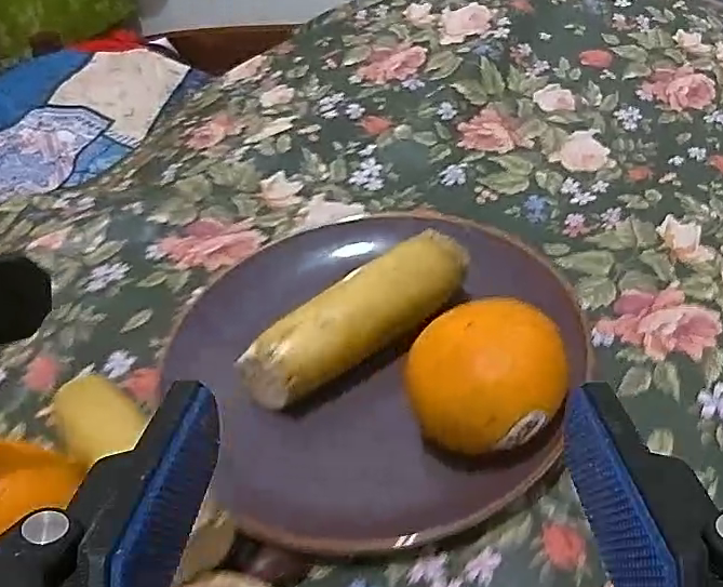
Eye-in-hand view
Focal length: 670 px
What depth does the camera see pixel (717, 409) at? Tell me briefly. That's 258 mm.
240 mm — is pixel (612, 198) closer than that to the camera? Reply YES or NO. NO
Calculate the distance from pixel (674, 268) to pixel (568, 109). Tell me briefly. I'd say 196 mm.
Let me know the depth of pixel (481, 215). Tell me briefly. Depth: 407 mm.
Estimate the distance that separates pixel (481, 215) and pixel (717, 409). Tell me briefly. I get 196 mm.
